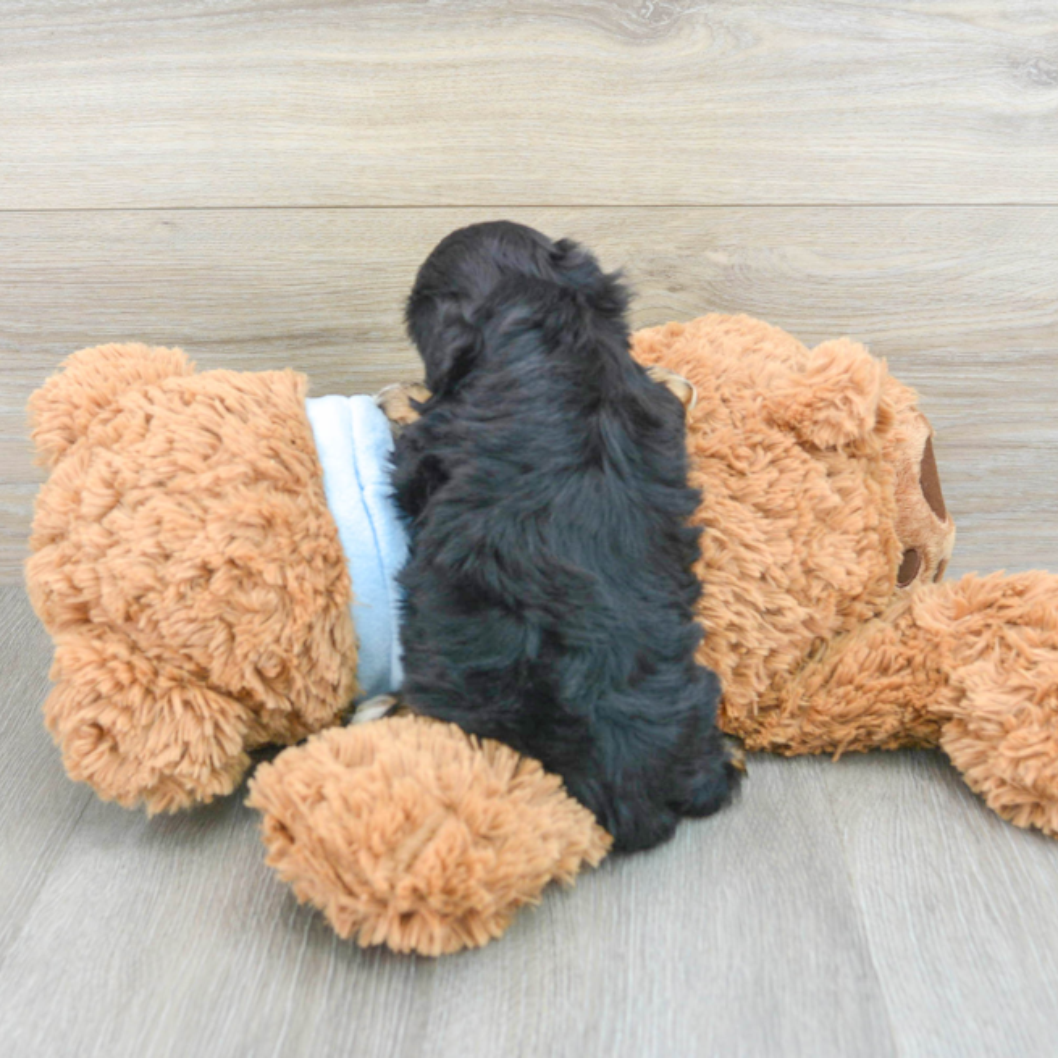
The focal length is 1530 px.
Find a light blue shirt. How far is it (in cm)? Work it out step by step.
Location: (365, 529)
Edge pixels: (346, 399), (385, 693)
Span in the image = sqrt((385 - 346)^2 + (693 - 399)^2) = 297 px
Real span ≈ 12.4 cm
Distance = focal length * real span / span in the image = 1530 * 12.4 / 297 = 63.9 cm
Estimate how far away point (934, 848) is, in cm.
63.3
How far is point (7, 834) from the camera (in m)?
0.649
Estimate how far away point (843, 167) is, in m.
0.762
